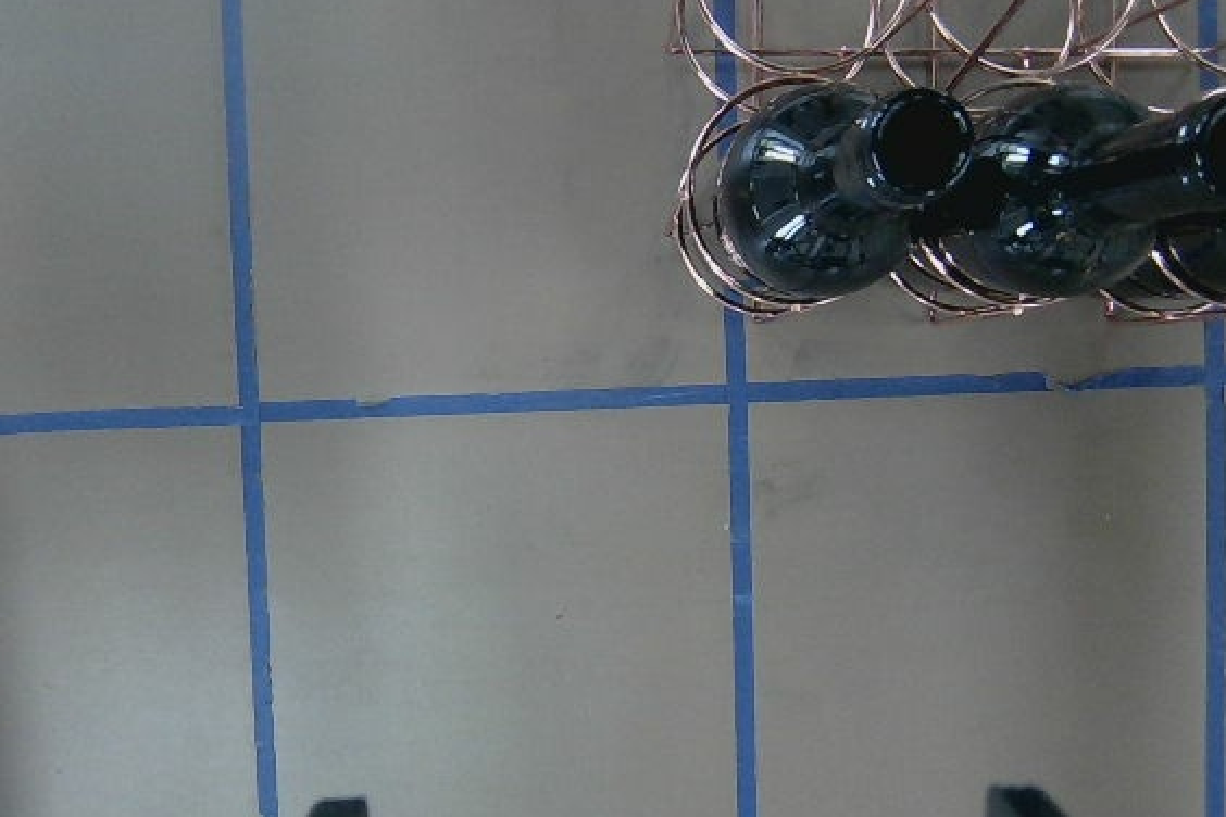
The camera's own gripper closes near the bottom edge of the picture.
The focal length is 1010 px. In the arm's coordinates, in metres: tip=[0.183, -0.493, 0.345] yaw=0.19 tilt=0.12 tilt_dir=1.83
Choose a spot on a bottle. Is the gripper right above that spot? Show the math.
Bottle: pixel (787, 235)
Spot straight below the gripper: (629, 565)
Offset right in the image ≈ 0.052 m
Offset up in the image ≈ 0.127 m
Image right, in the arm's axes = (cos(yaw), sin(yaw)) = (cos(0.19), sin(0.19)) = (0.982, 0.189)
Image up, in the arm's axes = (-sin(yaw), cos(yaw)) = (-0.189, 0.982)
Move = offset right × image right + offset up × image up = 0.052 × (0.982, 0.189) + 0.127 × (-0.189, 0.982) = (0.027, 0.135) m
Target = tip + move = (0.183, -0.493) + (0.027, 0.135) = (0.210, -0.358) m
Distance to move = √(0.027² + 0.135²) = 0.138 m
Lined up (within 0.02 m)? 0.138 ≥ 0.02, so no
